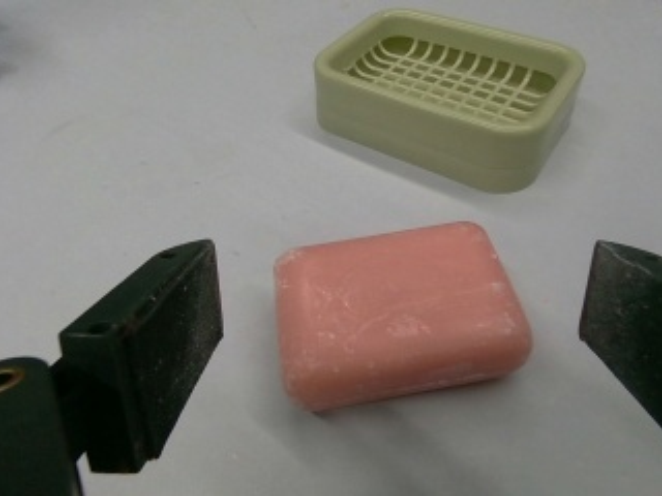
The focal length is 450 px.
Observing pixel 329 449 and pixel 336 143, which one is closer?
pixel 329 449

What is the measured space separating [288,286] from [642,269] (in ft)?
0.330

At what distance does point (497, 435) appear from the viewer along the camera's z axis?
0.454ft

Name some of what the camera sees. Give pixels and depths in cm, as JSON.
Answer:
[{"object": "pale green soap dish", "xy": [449, 94], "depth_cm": 22.8}, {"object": "pink soap bar", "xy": [402, 311], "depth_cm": 13.6}]

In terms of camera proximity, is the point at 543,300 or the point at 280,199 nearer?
the point at 543,300

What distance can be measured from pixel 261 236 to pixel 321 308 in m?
0.071

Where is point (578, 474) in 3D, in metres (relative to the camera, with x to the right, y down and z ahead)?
(0.074, 0.068, 0.128)

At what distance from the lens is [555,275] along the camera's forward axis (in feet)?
0.563

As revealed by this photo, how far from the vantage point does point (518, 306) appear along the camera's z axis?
0.137 metres

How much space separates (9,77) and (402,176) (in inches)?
11.10

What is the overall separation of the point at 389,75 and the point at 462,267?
0.476 feet

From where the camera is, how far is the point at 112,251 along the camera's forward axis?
206mm

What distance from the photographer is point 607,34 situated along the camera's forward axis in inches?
11.12

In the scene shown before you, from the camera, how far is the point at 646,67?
0.255m

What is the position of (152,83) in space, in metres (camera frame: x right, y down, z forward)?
(-0.113, -0.105, 0.293)

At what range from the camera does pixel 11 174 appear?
0.811 feet

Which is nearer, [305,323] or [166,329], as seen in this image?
[166,329]

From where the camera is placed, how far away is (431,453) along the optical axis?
13.7 centimetres
